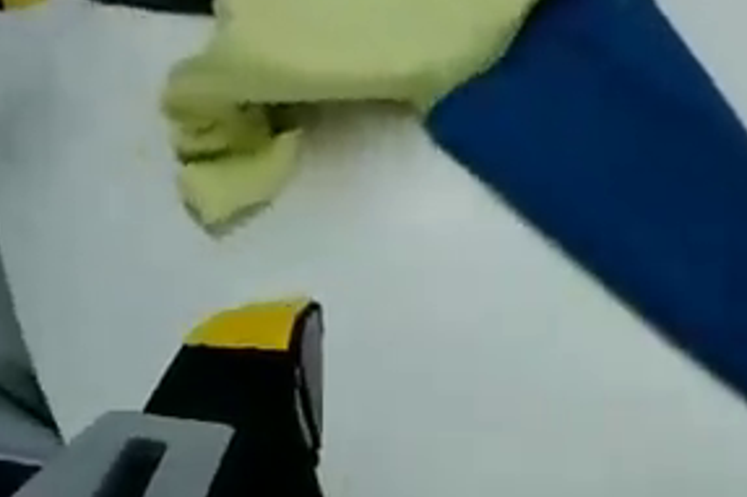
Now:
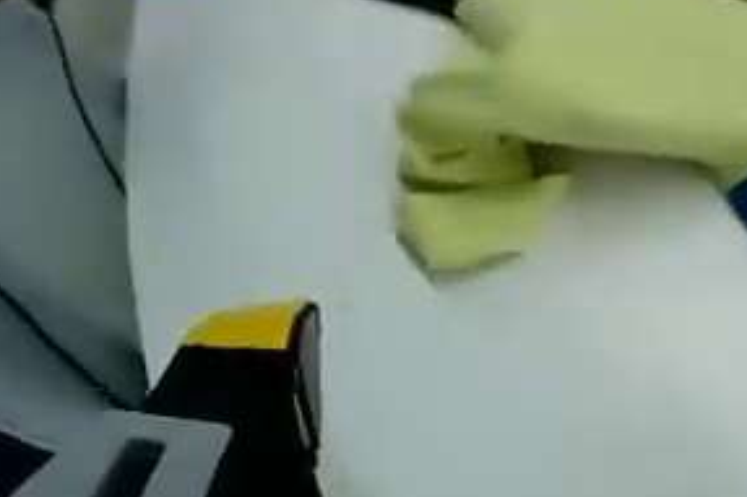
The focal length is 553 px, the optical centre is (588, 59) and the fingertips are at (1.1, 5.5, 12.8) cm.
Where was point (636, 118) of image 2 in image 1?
[334, 72]
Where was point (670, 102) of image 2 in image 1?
[364, 53]
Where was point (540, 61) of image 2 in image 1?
[252, 38]
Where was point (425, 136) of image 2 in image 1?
[183, 116]
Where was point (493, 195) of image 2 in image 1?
[244, 156]
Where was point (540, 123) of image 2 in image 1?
[262, 89]
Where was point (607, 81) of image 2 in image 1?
[314, 44]
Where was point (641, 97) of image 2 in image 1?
[342, 52]
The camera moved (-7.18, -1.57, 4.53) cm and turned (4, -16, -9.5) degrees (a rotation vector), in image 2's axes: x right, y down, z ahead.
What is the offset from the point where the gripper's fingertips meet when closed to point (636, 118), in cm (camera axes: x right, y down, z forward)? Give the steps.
In image 1: (334, 72)
Lens distortion: too large to triangulate
Depth ≈ 23.3 cm
Right of the camera = (x - centre x) * depth / focal length = (636 - 588) * 23.3 / 553 = 2.0 cm
Down from the camera = (y - centre y) * depth / focal length = (118 - 59) * 23.3 / 553 = 2.5 cm
From the fingertips = (right, down, depth) - fingertips = (2.0, 2.5, 23.3) - (1.1, 5.5, 12.8) = (0.9, -3.0, 10.5) cm
Between the fingers? no
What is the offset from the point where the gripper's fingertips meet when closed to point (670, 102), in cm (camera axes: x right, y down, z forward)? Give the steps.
In image 1: (364, 53)
Lens distortion: too large to triangulate
Depth ≈ 25.2 cm
Right of the camera = (x - centre x) * depth / focal length = (670 - 588) * 25.2 / 553 = 3.7 cm
Down from the camera = (y - centre y) * depth / focal length = (102 - 59) * 25.2 / 553 = 2.0 cm
From the fingertips = (right, down, depth) - fingertips = (3.7, 2.0, 25.2) - (1.1, 5.5, 12.8) = (2.6, -3.5, 12.4) cm
Between the fingers? no
